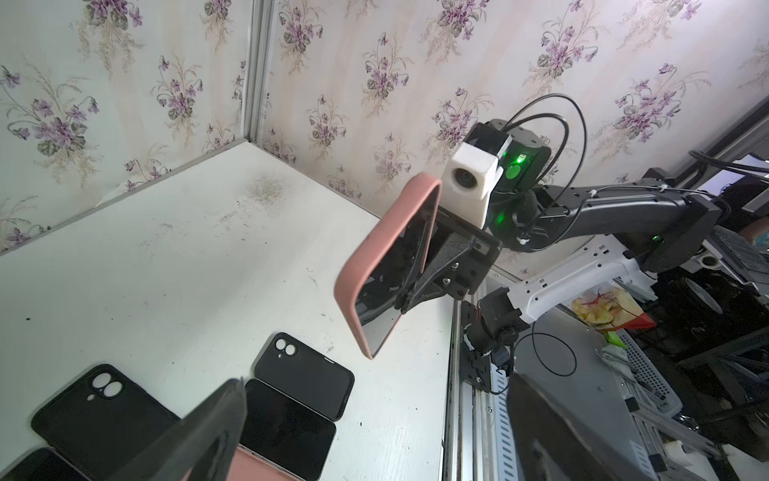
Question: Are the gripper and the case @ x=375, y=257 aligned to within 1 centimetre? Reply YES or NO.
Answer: NO.

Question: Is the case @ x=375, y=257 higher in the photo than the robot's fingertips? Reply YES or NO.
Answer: YES.

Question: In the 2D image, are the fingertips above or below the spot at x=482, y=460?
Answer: Above.

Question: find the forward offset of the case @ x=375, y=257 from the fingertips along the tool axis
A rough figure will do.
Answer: Approx. 0.03 metres.

